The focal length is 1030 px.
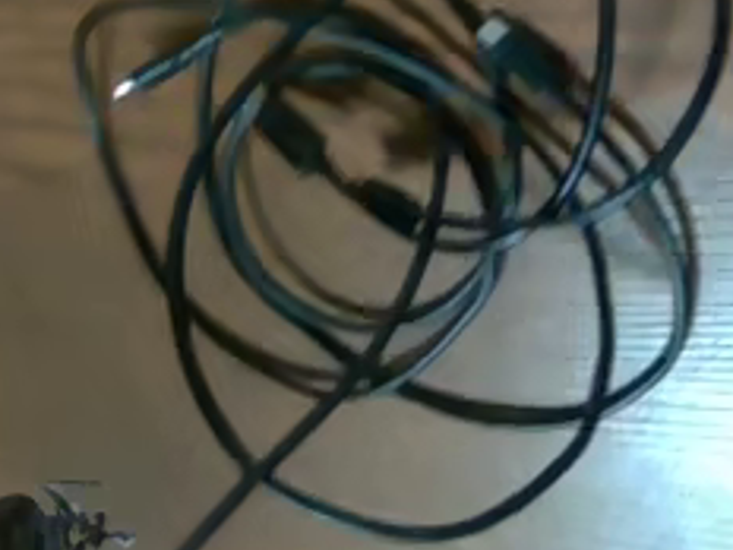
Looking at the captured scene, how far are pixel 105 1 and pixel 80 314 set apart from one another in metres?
0.130

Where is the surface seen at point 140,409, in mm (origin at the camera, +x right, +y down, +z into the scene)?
(-89, 54, 444)

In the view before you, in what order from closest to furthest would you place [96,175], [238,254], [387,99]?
[387,99]
[238,254]
[96,175]

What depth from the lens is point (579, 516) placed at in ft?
1.145

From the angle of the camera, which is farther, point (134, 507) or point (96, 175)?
point (134, 507)

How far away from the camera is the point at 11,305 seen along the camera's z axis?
1.523 feet

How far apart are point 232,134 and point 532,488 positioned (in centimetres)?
16.2

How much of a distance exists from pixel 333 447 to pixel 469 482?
0.056 metres

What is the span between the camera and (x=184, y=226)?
398 millimetres

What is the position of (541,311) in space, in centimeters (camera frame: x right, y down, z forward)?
(5.7, 1.2, 33.0)

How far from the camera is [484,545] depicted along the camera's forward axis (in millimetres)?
375

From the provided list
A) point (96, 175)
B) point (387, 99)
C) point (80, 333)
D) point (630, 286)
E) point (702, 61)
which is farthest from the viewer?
point (80, 333)

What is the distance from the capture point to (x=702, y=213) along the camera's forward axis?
0.290 metres

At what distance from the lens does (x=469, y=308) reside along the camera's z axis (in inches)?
13.39

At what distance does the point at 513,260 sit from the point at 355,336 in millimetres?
72

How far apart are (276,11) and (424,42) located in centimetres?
5.4

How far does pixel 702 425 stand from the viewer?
0.313 metres

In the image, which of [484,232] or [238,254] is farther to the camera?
[238,254]

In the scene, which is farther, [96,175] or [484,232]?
[96,175]

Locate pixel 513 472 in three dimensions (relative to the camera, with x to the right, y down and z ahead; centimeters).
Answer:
(5.2, 6.8, 35.7)

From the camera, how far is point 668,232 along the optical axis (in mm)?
298

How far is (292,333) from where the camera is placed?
38.8 centimetres

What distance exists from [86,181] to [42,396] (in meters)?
0.108
